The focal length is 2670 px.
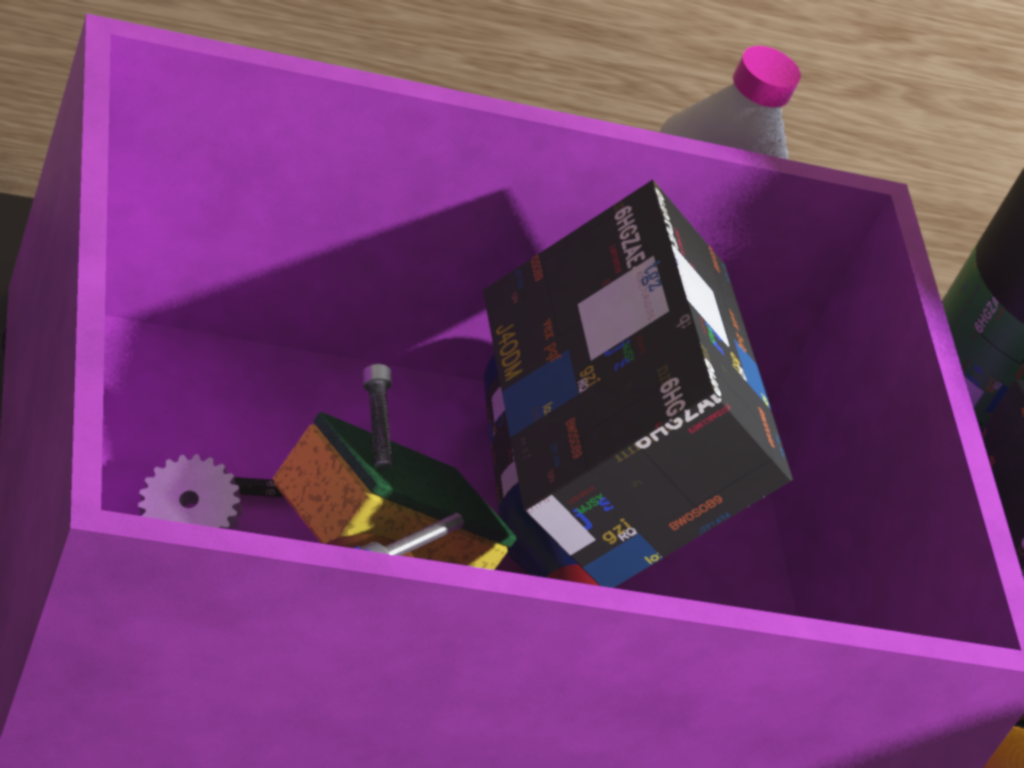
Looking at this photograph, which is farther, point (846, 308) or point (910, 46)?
point (910, 46)

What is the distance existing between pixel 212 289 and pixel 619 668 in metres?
0.335

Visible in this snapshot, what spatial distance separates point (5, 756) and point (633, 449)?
0.922 ft

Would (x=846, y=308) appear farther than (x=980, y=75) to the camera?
No

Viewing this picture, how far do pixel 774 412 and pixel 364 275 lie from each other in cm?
23.2

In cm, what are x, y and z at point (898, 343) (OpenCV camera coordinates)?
(18.0, -1.9, 123.9)

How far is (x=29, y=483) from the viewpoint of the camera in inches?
42.82

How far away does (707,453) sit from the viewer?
1.105m

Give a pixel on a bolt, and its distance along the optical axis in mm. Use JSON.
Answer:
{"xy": [379, 413], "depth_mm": 1163}

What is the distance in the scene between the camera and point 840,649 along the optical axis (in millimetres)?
1052

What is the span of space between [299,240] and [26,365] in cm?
16.0

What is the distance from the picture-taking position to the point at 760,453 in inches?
43.63

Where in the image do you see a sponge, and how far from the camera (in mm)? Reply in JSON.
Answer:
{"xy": [387, 498], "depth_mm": 1147}

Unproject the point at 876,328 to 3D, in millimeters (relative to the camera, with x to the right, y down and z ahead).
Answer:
(173, -26, 1265)

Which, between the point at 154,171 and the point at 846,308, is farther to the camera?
the point at 846,308

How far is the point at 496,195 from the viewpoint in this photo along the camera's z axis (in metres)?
1.252

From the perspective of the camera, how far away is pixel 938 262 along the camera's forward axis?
1.881 metres

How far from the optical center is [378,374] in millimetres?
1171

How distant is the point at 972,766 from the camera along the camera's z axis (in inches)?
43.99
